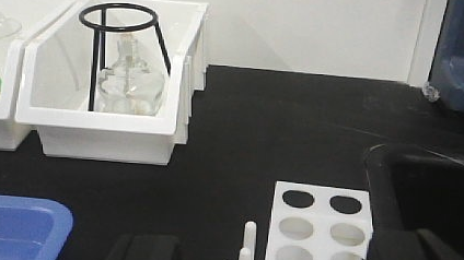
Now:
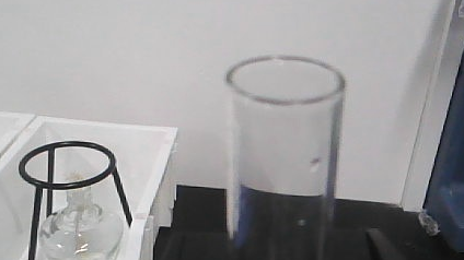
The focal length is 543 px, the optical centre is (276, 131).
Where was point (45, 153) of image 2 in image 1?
[98, 11]
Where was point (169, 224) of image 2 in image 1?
[202, 88]
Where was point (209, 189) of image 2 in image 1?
[235, 68]
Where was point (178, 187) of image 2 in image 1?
[209, 65]
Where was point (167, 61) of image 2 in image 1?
out of view
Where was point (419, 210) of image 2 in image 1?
[424, 84]
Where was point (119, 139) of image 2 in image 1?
[158, 12]
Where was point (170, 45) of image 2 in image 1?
out of view
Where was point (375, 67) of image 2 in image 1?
out of view
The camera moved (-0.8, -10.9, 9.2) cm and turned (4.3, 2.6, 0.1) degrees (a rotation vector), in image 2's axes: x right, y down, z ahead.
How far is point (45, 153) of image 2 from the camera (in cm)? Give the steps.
In image 1: (98, 11)
Lens distortion: small
Corrected for the turn = (98, 11) rotated by (-4.3, -2.6, -0.1) degrees = (73, 52)
Disparity in y = 52 - 153 = -101 px
Pixels from centre = 52 - 131 = -79 px
Depth = (focal length * move down - pixels from centre * move ahead) / disparity = (543 * (-10.9) - (-79) * 9.2) / (-101) = (-5918.7 - (-726.8)) / (-101) = -5191.9 / (-101) = 51.4 cm
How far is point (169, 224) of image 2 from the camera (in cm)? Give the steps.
In image 1: (202, 88)
Lens distortion: small
Corrected for the turn = (202, 88) rotated by (-4.3, -2.6, -0.1) degrees = (177, 129)
Disparity in y = 129 - 224 = -95 px
Pixels from centre = 129 - 131 = -2 px
Depth = (focal length * move down - pixels from centre * move ahead) / disparity = (543 * (-10.9) - (-2) * 9.2) / (-95) = (-5918.7 - (-18.4)) / (-95) = -5900.3 / (-95) = 62.1 cm
